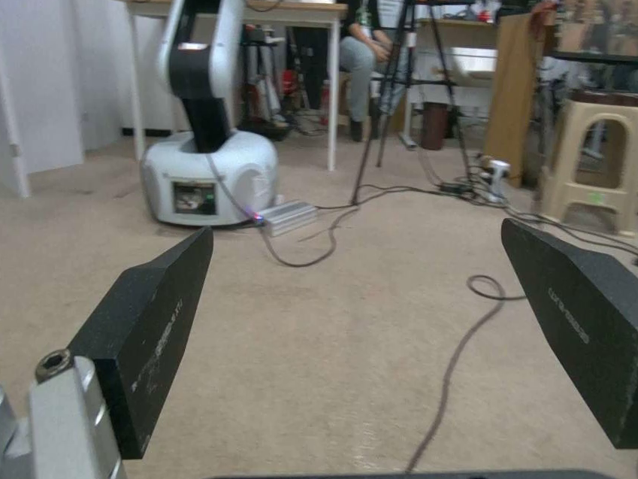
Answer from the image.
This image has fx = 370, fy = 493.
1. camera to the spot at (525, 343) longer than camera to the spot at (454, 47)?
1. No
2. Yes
1.
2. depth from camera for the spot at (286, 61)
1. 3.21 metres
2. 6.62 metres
1.
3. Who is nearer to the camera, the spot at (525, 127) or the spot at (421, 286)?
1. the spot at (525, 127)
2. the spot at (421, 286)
2.
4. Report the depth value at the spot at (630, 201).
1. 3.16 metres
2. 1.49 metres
2.
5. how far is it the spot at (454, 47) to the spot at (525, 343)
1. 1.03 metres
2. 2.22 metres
2.
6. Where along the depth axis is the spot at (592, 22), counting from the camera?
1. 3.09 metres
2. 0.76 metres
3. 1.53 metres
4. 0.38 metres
3.
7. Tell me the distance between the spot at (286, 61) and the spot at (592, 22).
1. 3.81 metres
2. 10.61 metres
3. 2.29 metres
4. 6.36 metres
3.
